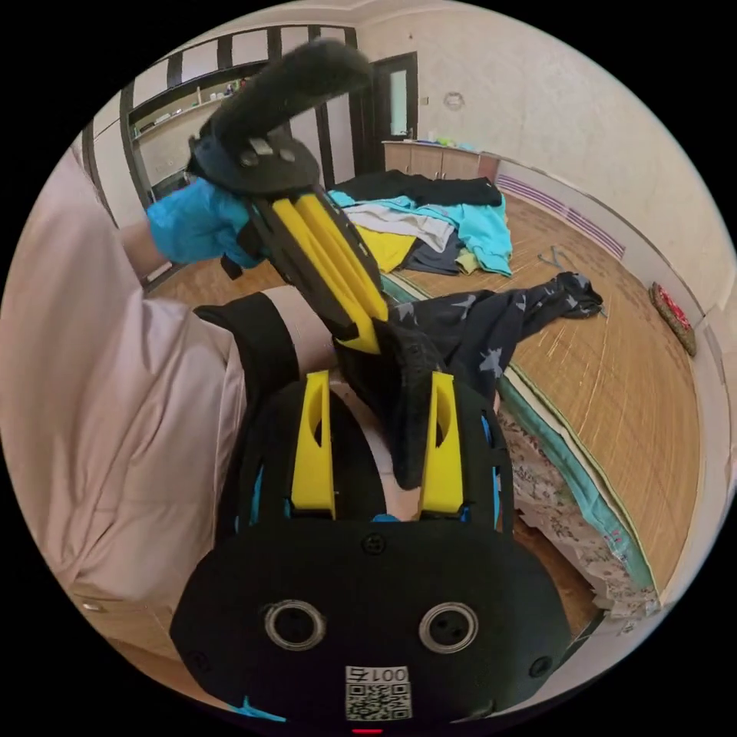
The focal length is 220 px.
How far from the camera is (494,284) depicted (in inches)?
17.05

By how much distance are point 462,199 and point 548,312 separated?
1.405ft

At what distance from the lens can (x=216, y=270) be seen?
1.585 metres

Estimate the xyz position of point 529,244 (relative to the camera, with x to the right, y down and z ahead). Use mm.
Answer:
(615, -506, 617)

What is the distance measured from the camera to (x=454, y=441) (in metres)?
0.075

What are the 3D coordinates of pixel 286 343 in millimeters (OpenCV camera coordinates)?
(-122, -44, 296)

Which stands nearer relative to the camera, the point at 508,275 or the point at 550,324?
the point at 550,324

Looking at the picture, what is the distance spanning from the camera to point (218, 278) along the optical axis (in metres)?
1.493

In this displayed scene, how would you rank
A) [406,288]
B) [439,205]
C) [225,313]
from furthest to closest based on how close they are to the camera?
1. [439,205]
2. [406,288]
3. [225,313]

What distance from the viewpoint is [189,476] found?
0.372ft

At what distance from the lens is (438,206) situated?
0.504 meters

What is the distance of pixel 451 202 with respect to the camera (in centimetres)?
50.0

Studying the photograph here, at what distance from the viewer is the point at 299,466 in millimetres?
67

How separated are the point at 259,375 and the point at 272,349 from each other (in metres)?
0.046

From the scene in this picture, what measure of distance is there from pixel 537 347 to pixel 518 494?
0.325 m

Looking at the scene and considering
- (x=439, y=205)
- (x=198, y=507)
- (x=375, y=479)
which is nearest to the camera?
(x=198, y=507)

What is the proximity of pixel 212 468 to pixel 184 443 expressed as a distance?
3.2 cm

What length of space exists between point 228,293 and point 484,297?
1682 mm

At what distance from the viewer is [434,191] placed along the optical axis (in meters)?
0.529

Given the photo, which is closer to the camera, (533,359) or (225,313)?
(225,313)

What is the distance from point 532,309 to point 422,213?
0.398 m

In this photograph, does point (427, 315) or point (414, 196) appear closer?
point (427, 315)

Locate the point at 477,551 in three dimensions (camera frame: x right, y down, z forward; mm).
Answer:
(27, 46, 40)
